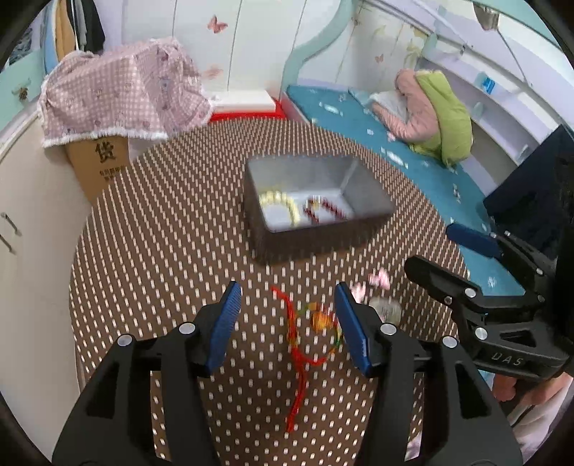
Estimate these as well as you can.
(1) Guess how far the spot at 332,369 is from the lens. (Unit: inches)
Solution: About 6.7 inches.
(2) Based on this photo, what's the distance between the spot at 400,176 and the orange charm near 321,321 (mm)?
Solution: Around 324 millimetres, point to point.
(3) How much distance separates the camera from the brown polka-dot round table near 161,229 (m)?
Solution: The camera is 0.224 metres from the brown polka-dot round table near 161,229.
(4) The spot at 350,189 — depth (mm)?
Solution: That's 286 millimetres.
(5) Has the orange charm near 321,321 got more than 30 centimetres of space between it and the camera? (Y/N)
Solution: N.
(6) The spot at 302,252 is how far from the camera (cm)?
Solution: Its depth is about 22.0 centimetres.
